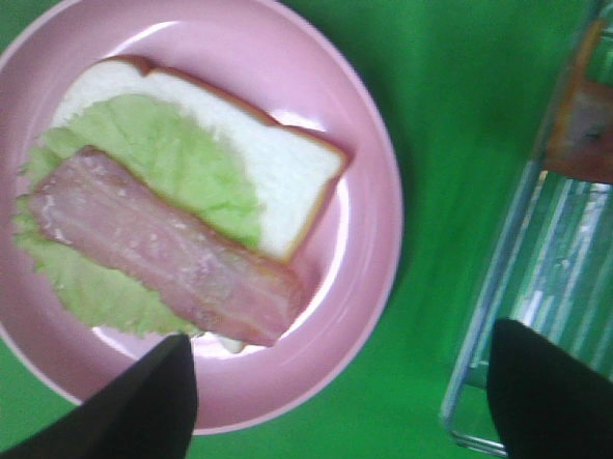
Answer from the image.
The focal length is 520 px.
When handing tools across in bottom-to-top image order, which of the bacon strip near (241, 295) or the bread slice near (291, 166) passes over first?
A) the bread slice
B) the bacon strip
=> B
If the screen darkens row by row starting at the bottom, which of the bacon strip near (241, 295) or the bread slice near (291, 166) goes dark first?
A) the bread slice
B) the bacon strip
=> B
